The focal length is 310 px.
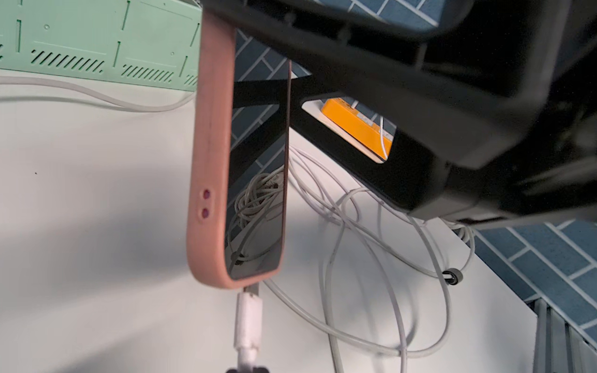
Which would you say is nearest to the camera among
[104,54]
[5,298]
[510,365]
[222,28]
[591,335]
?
[222,28]

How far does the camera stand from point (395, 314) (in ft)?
0.999

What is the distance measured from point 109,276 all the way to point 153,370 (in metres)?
0.054

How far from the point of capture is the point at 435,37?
0.068m

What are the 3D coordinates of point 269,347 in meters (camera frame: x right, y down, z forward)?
(-0.020, 0.096, 0.197)

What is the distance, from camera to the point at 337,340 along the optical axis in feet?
0.782

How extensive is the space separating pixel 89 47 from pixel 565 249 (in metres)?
0.687

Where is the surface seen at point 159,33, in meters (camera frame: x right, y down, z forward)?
(-0.139, -0.141, 0.294)

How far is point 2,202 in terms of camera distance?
0.148 meters

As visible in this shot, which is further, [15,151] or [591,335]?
[591,335]

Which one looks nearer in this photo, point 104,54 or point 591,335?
point 104,54

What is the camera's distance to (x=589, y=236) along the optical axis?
1.767 feet

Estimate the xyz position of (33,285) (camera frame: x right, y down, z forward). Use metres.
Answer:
(-0.130, 0.045, 0.134)

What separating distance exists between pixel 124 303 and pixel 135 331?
1.5 cm

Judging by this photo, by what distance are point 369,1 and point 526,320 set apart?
0.572 metres

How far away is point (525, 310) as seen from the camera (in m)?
0.511

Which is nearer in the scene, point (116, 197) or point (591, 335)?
point (116, 197)

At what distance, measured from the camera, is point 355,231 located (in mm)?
355

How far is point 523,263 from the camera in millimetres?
581

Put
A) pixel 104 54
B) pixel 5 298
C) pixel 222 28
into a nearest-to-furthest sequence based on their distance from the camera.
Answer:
pixel 222 28, pixel 5 298, pixel 104 54

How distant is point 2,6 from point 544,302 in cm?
75.4

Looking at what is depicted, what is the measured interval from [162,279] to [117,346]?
0.044m

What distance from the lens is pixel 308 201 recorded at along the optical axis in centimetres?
34.5
